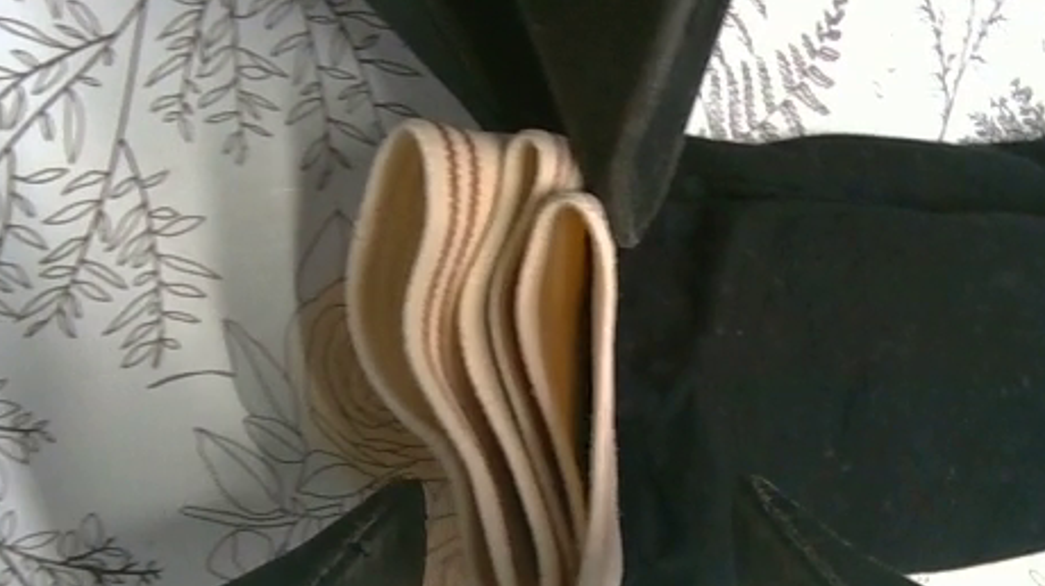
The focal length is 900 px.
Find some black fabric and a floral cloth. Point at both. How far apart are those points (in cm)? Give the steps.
Black fabric: pixel (943, 339), depth: about 18.9 cm
Floral cloth: pixel (126, 96), depth: about 12.9 cm
Offset in the image plane: about 14.7 cm
Depth offset = 18.9 - 12.9 = 6.0 cm
Straight-line distance = sqrt(offset in the image plane^2 + depth offset^2) = sqrt(14.7^2 + 6.0^2) = 15.9 cm
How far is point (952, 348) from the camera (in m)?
0.190
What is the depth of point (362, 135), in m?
0.146
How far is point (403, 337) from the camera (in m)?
0.118
